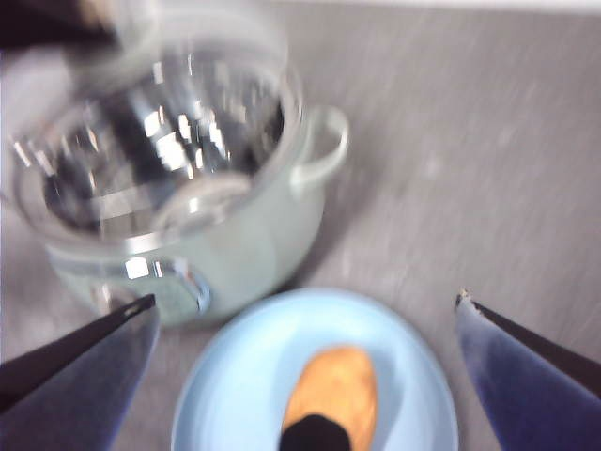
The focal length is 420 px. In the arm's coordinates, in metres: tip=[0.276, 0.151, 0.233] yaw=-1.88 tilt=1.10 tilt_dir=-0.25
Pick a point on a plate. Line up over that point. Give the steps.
Plate: pixel (238, 387)
Going straight down, the gripper lands at: (337, 446)
Offset right in the picture ≈ -0.079 m
Offset up in the picture ≈ 0.058 m
Picture right, in the arm's axes = (cos(yaw), sin(yaw)) = (cos(-1.88), sin(-1.88)) = (-0.304, -0.953)
Picture up, in the arm's axes = (-sin(yaw), cos(yaw)) = (0.953, -0.304)
Move = offset right × picture right + offset up × picture up = -0.079 × (-0.304, -0.953) + 0.058 × (0.953, -0.304) = (0.079, 0.058) m
New position = tip + move = (0.276, 0.151) + (0.079, 0.058) = (0.355, 0.209) m
Distance to move = √(0.079² + 0.058²) = 0.098 m
Lined up before the move (within 0.02 m)? 0.098 ≥ 0.02, so no
